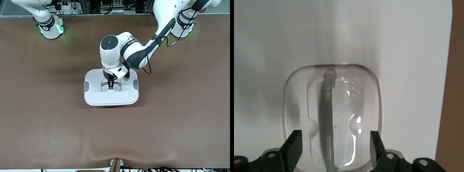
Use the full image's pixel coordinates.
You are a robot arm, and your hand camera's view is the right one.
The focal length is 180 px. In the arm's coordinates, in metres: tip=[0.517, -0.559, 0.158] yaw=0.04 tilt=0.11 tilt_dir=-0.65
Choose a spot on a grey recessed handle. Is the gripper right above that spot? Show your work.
Grey recessed handle: at (328, 123)
Spot straight below the gripper: (335, 130)
Gap right in the picture ≈ -0.007 m
Gap up in the picture ≈ 0.011 m
Picture right, in the arm's axes = (cos(yaw), sin(yaw)) = (cos(0.04), sin(0.04)) = (0.999, 0.040)
Picture up, in the arm's axes = (-sin(yaw), cos(yaw)) = (-0.040, 0.999)
Move = gap right × picture right + gap up × picture up = -0.007 × (0.999, 0.040) + 0.011 × (-0.040, 0.999) = (-0.007, 0.011) m
Target = tip + move = (0.517, -0.559) + (-0.007, 0.011) = (0.510, -0.548) m
Length of the move = √((-0.007)² + 0.011²) = 0.013 m
Lined up (within 0.02 m)? 0.013 < 0.02, so yes
